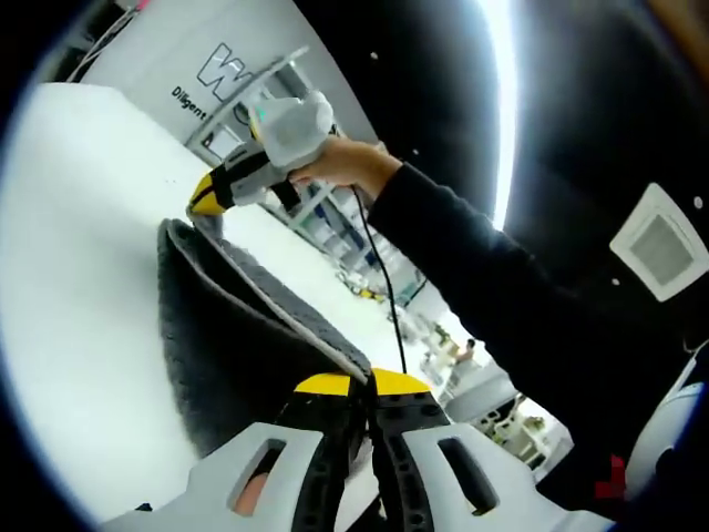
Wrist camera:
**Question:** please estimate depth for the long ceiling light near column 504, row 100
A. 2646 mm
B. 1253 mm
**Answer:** B

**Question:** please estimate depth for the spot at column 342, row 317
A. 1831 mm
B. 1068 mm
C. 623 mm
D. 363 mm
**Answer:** C

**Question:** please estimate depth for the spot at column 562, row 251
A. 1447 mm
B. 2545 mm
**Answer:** B

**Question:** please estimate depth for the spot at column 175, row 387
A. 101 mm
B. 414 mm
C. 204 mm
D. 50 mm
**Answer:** A

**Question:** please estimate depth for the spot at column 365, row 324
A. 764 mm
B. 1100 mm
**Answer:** A

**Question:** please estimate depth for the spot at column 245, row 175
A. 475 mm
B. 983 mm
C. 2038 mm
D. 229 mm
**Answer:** D

